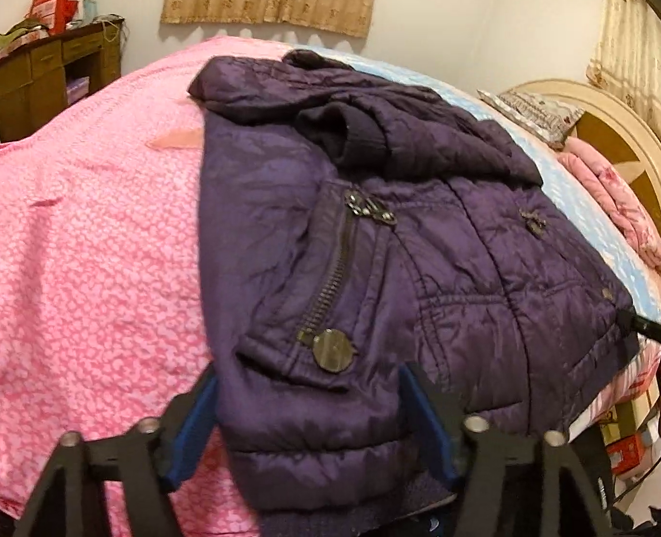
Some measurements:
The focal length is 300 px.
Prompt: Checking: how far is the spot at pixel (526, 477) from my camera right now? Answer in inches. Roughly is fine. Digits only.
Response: 2

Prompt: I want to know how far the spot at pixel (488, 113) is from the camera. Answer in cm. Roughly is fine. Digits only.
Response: 93

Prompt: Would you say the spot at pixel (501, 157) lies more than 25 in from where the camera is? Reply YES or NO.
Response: NO

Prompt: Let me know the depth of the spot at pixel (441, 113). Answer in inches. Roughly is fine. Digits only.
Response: 11

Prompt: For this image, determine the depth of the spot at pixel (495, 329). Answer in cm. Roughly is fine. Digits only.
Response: 15

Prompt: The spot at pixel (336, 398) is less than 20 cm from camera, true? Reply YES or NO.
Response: YES

